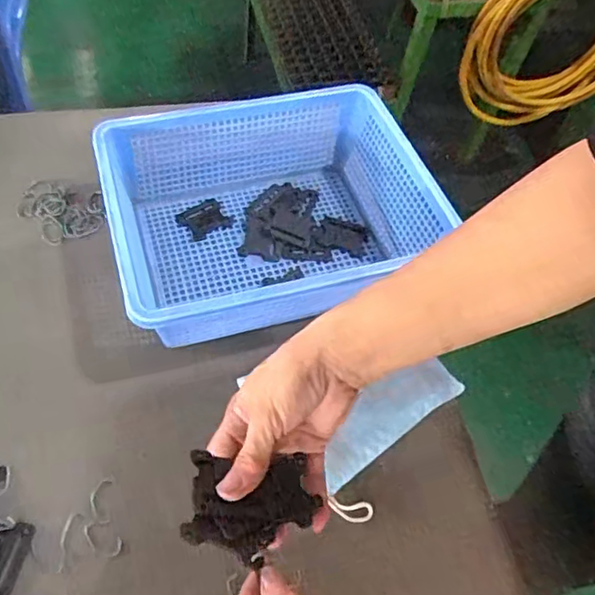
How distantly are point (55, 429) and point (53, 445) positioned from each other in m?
0.015

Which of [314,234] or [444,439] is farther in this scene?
[314,234]

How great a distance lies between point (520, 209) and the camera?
13.49 inches

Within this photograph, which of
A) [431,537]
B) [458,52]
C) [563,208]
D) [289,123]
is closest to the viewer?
[563,208]

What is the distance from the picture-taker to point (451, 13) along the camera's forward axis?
126.8 centimetres

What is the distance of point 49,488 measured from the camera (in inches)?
17.52

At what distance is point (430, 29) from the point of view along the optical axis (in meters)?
1.266

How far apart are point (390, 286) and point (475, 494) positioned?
0.787 feet

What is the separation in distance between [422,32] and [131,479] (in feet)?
3.775

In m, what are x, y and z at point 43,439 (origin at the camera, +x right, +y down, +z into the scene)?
(-0.216, 0.121, 0.467)

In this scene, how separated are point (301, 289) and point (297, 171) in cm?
24.3

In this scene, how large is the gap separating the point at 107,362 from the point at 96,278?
9.5 centimetres

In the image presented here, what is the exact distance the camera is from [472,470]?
51.0 centimetres

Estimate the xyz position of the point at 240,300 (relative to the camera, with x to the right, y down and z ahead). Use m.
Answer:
(-0.047, 0.002, 0.450)

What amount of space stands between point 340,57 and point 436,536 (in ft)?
5.911

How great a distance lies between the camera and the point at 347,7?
187.3 cm

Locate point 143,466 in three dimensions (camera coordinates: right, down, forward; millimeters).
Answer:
(-130, 141, 470)

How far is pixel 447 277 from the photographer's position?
1.136 ft

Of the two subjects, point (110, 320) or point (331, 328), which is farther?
point (110, 320)

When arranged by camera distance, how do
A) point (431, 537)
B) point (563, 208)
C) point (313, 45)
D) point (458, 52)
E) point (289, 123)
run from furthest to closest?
point (313, 45) > point (458, 52) > point (289, 123) > point (431, 537) > point (563, 208)

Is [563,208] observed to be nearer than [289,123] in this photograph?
Yes

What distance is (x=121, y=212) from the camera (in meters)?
0.487

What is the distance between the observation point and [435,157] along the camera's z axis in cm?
164.4
